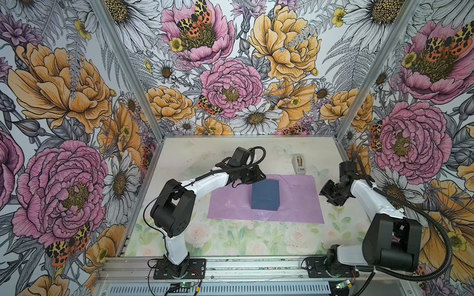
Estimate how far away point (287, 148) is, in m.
1.201
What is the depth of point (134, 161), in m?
0.990
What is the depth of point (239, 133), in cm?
127.2
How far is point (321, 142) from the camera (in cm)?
124.2
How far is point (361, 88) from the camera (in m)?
1.020
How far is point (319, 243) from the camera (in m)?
0.820
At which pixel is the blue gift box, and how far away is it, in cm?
(265, 195), 88.9 cm
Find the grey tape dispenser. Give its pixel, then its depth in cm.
(298, 159), 106.0 cm
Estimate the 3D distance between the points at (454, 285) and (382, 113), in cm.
69.0
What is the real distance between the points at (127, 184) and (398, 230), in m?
1.059
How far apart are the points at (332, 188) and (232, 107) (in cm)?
69.6
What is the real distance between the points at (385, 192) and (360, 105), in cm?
49.1
